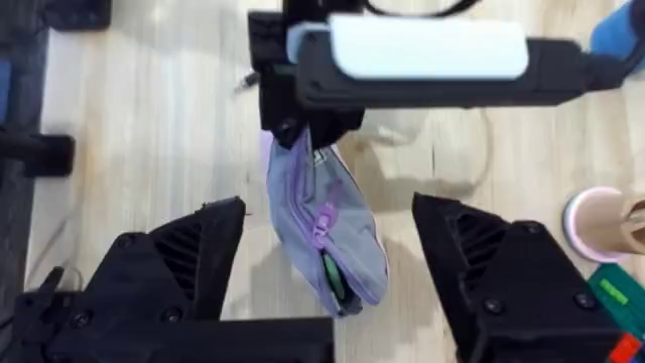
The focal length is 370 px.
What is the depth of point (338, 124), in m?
0.323
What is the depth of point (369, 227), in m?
0.358
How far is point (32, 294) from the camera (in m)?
0.386
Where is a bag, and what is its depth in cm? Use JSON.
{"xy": [320, 213], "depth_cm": 33.0}
